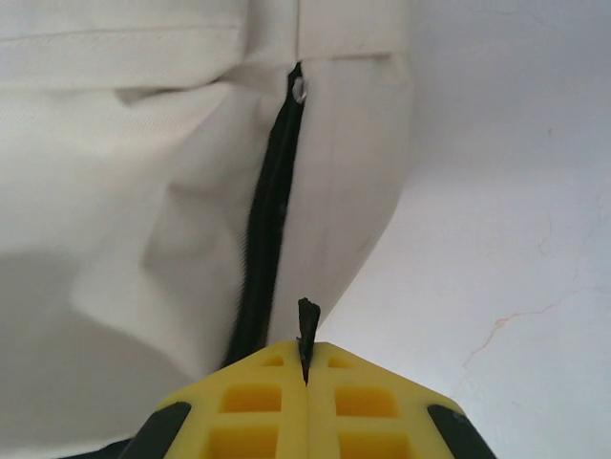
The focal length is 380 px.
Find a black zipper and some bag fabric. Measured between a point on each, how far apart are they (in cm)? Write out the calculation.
Black zipper: pixel (272, 191), depth: about 18.7 cm
Bag fabric: pixel (140, 105), depth: about 17.8 cm
Gap in the image plane: about 7.4 cm
Depth gap = 18.7 - 17.8 = 0.9 cm
Distance = sqrt(gap in the image plane^2 + depth gap^2) = sqrt(7.4^2 + 0.9^2) = 7.5 cm
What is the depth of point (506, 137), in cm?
19.3
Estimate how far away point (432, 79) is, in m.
0.198
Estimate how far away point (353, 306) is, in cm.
20.0
